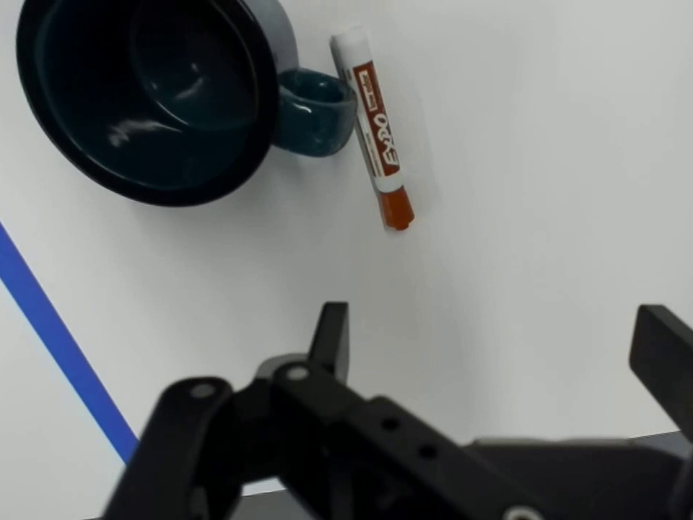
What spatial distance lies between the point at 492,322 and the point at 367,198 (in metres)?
0.129

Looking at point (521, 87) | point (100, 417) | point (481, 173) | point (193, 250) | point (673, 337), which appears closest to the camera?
point (673, 337)

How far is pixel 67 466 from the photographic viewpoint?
1.546 ft

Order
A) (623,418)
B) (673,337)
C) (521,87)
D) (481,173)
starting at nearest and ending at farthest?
(673,337) < (521,87) < (481,173) < (623,418)

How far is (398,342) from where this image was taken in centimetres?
38.4

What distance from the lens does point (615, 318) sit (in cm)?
36.1

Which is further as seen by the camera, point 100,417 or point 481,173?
point 100,417

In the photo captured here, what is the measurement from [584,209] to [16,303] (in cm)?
38.9

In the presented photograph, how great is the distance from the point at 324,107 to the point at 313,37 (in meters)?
0.077

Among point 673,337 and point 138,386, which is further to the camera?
point 138,386

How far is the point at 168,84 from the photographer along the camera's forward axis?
0.920ft

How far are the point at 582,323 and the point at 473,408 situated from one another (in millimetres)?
109

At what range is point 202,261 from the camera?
0.362 metres

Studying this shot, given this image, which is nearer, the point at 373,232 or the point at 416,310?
the point at 373,232

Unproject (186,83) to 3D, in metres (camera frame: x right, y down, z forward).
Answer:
(-0.082, -0.091, 0.282)

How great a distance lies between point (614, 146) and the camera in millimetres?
303

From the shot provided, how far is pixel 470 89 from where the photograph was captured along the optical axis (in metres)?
0.294

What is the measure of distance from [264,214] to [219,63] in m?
0.098

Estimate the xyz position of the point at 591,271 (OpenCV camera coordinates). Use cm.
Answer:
(16.5, 0.8, 34.4)

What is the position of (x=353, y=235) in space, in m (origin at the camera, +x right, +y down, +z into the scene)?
(0.005, -0.016, 0.345)

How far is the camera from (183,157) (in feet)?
0.848

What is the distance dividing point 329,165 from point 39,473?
382mm

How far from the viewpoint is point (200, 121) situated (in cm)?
28.8
